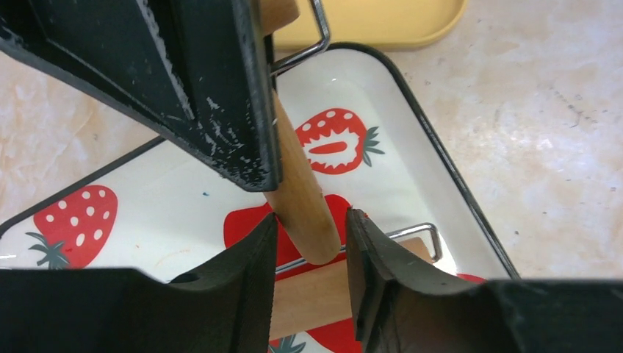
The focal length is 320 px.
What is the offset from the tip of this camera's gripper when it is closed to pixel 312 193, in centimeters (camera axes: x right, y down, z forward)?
(-0.2, -1.2, -1.5)

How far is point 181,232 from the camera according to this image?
0.230 m

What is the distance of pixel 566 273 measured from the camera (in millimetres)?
178

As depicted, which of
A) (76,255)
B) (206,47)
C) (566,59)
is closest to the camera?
(206,47)

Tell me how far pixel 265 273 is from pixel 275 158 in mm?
38

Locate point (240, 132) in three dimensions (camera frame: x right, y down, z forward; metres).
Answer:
(-0.024, -0.014, 0.099)

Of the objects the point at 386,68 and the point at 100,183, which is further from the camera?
the point at 100,183

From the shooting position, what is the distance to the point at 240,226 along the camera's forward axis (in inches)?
8.71

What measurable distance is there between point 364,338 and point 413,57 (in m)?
0.183

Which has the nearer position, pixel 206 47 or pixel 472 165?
pixel 206 47

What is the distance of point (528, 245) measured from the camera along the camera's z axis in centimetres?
18.4

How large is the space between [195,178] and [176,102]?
151 millimetres

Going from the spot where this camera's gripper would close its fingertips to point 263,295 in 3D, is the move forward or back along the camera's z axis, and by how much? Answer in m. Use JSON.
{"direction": "back", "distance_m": 0.050}

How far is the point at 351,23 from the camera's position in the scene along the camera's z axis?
0.229m

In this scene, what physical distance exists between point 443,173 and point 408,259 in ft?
0.385

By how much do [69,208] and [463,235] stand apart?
11.53 inches

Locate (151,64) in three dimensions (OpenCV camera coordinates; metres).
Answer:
(-0.046, -0.031, 0.088)

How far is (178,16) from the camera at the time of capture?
7.9 centimetres

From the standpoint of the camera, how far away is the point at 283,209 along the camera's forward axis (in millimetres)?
134

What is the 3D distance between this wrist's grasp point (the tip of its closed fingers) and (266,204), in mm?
79

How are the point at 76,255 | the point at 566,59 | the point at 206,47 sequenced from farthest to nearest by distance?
1. the point at 76,255
2. the point at 566,59
3. the point at 206,47

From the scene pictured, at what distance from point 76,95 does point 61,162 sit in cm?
6.1

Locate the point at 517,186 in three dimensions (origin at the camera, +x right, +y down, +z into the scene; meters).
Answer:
(0.122, 0.006, 0.191)

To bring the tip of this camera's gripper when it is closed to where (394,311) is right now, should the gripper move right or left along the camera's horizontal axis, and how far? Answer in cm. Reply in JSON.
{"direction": "right", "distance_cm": 1.7}

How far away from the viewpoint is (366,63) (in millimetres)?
211

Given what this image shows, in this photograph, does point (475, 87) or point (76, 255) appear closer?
point (475, 87)

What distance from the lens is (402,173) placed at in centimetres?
20.3
